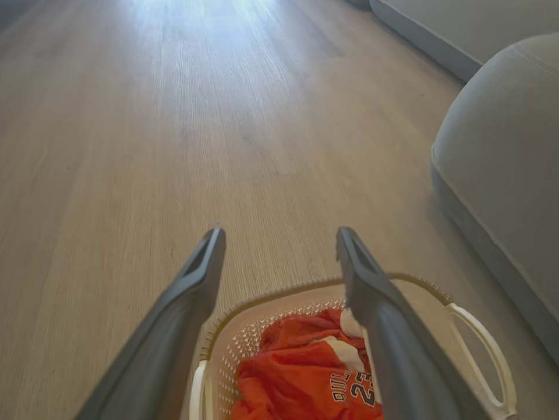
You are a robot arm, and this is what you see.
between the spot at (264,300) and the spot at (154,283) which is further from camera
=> the spot at (154,283)
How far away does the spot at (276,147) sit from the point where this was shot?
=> 73.9 cm
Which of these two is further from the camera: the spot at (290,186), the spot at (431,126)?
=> the spot at (431,126)
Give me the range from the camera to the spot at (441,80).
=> 95.7 cm
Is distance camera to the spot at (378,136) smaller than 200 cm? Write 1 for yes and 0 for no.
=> 1
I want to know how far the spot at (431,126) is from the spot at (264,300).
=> 72.4 cm
